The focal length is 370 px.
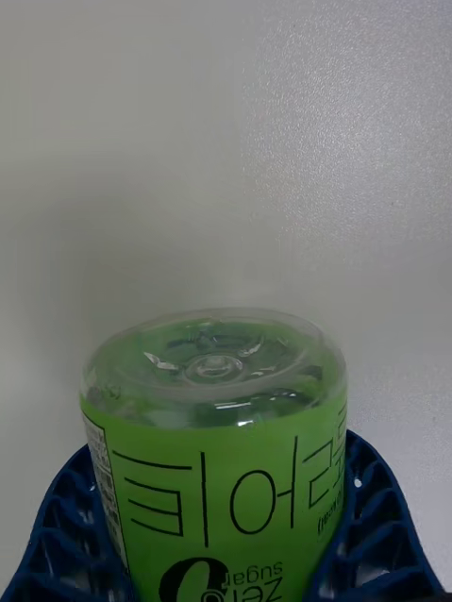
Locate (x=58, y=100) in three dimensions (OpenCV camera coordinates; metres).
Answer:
(-0.053, -0.064, 0.117)

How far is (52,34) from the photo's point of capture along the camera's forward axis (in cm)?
11.1

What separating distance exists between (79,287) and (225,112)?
7.8 cm

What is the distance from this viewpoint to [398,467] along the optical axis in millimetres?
132

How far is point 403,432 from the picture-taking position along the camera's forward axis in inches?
4.98

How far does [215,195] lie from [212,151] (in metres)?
0.013

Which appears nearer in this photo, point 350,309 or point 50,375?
point 350,309

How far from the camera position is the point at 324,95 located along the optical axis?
103 millimetres

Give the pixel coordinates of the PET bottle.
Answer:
(217,443)

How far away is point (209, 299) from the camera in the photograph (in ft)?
0.419

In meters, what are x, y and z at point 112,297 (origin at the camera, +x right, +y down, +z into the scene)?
(-0.041, -0.001, 0.135)

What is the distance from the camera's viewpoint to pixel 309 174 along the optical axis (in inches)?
4.34

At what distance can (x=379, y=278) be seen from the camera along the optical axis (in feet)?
0.368

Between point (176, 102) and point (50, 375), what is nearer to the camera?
point (176, 102)

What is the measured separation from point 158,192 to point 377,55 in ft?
0.239

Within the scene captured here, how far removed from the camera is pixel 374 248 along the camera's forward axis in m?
0.110

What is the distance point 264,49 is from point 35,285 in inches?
4.35
